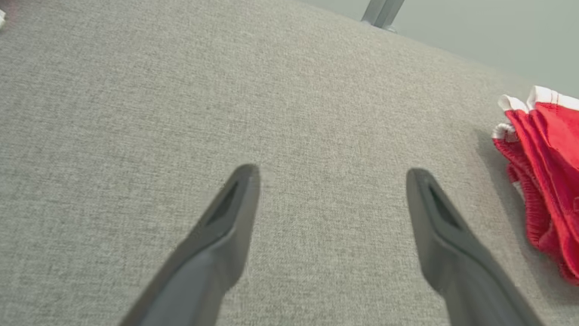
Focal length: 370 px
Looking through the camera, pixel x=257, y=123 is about 8.6 inches away.
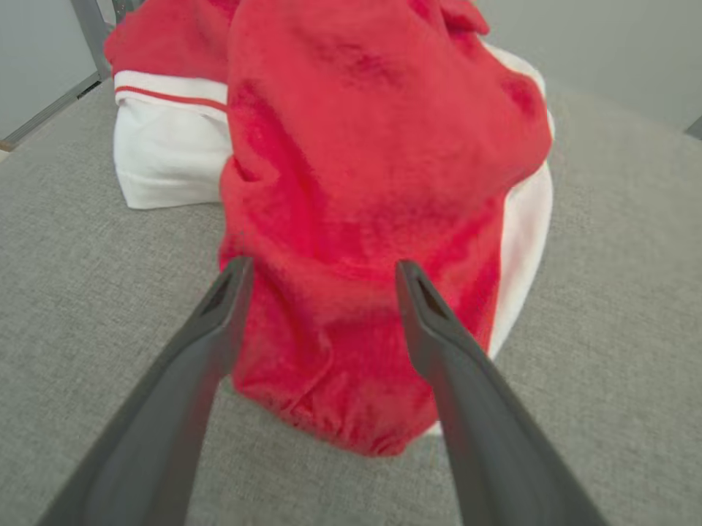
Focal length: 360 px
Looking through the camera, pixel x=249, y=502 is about 4.3 inches away.
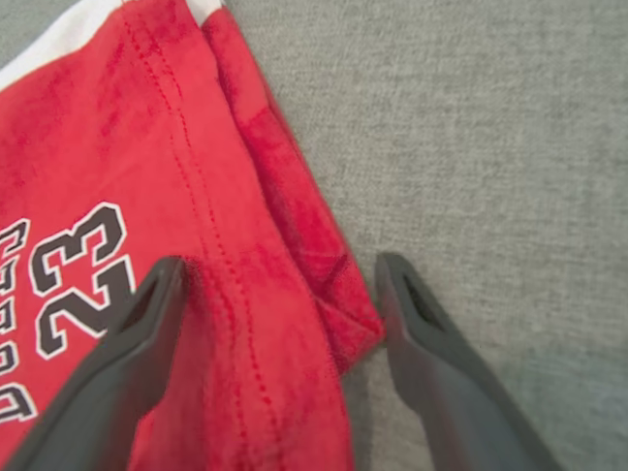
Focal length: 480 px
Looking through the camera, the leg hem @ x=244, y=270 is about 3.8 inches away.
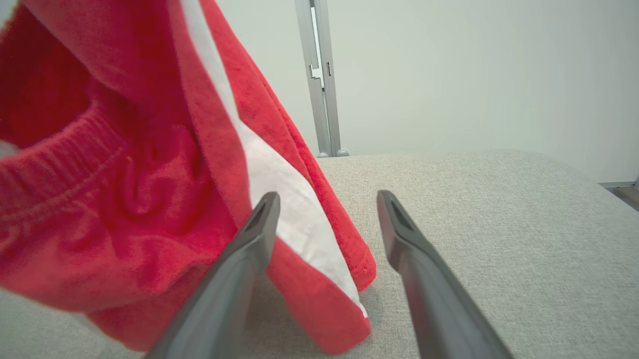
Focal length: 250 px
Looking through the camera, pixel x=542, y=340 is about 6.1 inches away.
